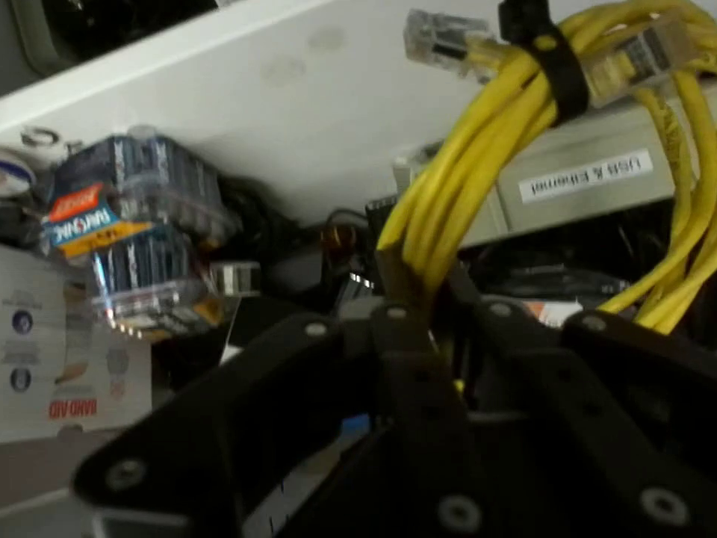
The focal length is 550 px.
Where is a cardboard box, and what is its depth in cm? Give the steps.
Location: (30, 374)
Edges: (32, 254), (32, 438)
Span in the image = 438 − 254 = 184 px
Actual span ≈ 9.9 cm
Distance = focal length × actual span / span in the image = 550 × 9.9 / 184 = 29.6 cm
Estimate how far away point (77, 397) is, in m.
0.315
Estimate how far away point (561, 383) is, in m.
0.094
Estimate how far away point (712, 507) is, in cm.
6.8
